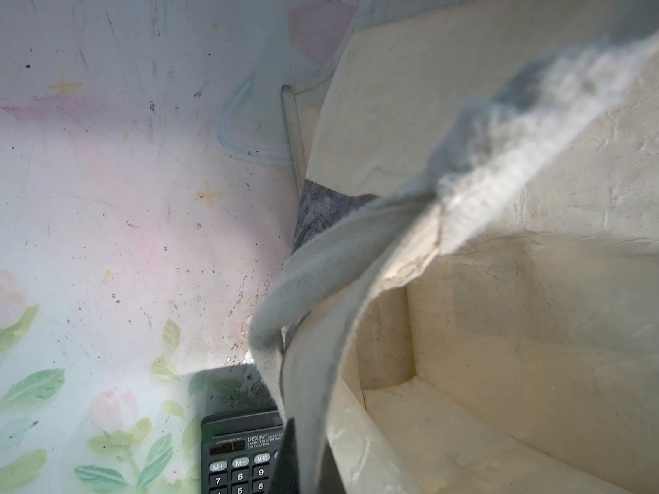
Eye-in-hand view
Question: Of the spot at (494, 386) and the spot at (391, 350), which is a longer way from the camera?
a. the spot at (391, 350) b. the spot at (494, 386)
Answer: a

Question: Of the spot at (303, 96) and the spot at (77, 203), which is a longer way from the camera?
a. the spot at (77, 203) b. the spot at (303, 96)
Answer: b

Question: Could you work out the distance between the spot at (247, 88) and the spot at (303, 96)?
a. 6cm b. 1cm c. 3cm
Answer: a

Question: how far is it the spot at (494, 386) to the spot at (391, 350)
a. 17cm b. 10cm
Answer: b

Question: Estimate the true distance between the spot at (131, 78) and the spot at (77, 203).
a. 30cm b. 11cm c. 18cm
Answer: b

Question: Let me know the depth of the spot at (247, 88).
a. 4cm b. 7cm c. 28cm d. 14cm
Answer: c

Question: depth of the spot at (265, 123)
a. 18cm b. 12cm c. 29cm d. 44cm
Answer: c

